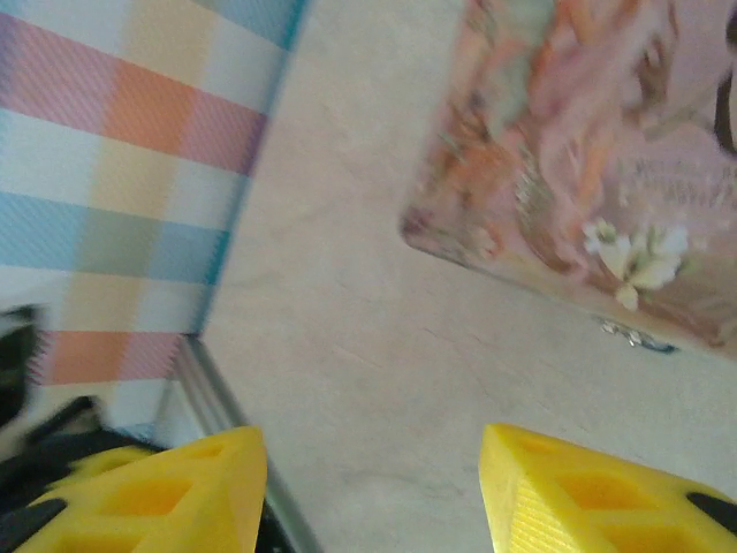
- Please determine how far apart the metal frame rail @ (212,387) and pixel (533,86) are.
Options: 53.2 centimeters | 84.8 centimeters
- 53.2 centimeters
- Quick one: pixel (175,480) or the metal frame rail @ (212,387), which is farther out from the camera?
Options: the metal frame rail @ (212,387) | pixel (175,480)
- the metal frame rail @ (212,387)
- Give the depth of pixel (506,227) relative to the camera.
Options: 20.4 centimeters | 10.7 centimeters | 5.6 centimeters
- 20.4 centimeters
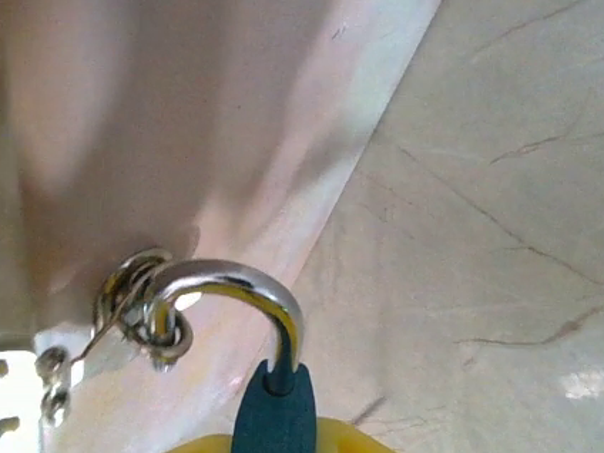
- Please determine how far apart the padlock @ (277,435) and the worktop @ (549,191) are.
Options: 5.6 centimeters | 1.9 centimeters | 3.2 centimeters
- 5.6 centimeters
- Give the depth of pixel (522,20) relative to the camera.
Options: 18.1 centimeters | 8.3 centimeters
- 8.3 centimeters
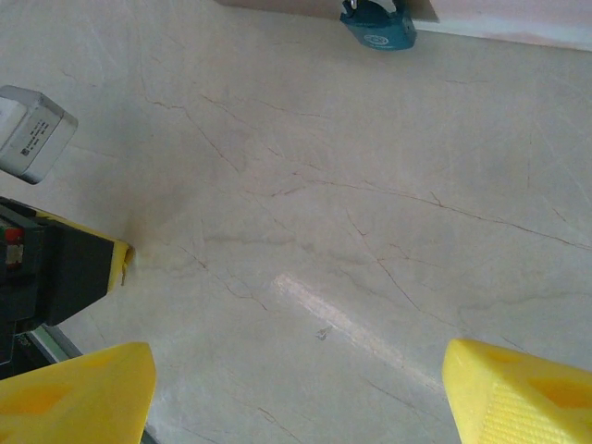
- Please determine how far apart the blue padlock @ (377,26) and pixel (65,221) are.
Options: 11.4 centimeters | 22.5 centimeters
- 22.5 centimeters
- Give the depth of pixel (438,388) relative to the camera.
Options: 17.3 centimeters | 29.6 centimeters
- 17.3 centimeters
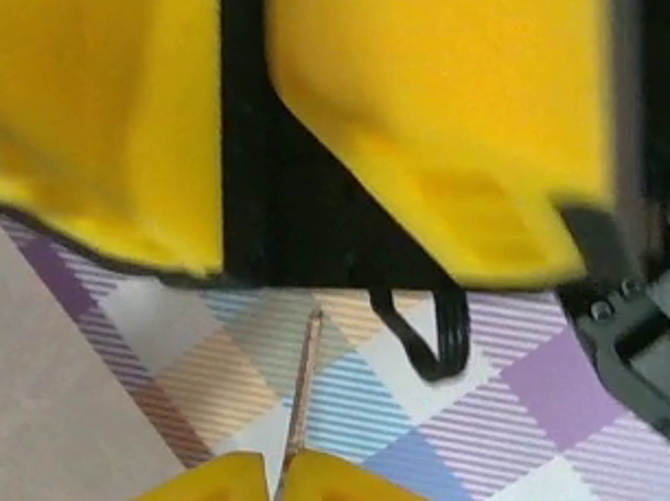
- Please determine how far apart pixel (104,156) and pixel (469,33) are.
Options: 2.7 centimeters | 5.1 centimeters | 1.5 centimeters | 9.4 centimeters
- 5.1 centimeters
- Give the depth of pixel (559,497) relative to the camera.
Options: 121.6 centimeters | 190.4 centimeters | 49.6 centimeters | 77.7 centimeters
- 77.7 centimeters
